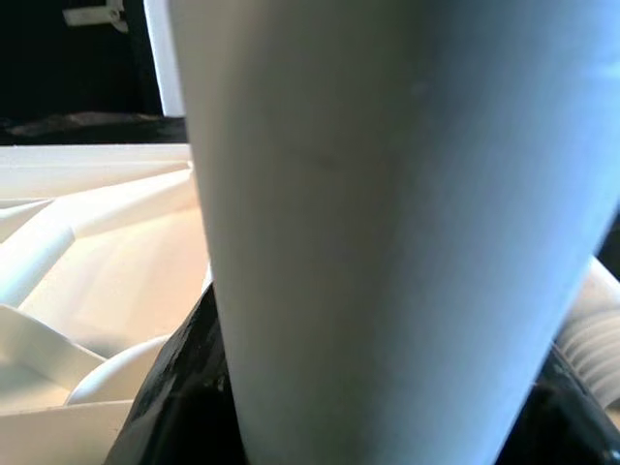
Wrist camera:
**Question:** Quick one: depth of the point at column 389, row 171, in inches? A rough figure will do.
**Answer:** 2

**Question:** What is the distance between the camera and the point at column 381, row 176, in inches? A rough figure will do.
**Answer:** 2

**Question:** For this image, determine the depth of the point at column 483, row 218. (in inches) A rough figure will do.
**Answer:** 2

**Question:** What's the camera's distance to the point at column 350, row 232, in inches? A rough figure will do.
**Answer:** 2

**Question:** Tell me if the point at column 412, row 257 is beyond 1.2 inches from the camera.
**Answer:** yes

**Question:** what depth is the point at column 447, row 281 at
(in inches) A rough figure will do.
**Answer:** 2

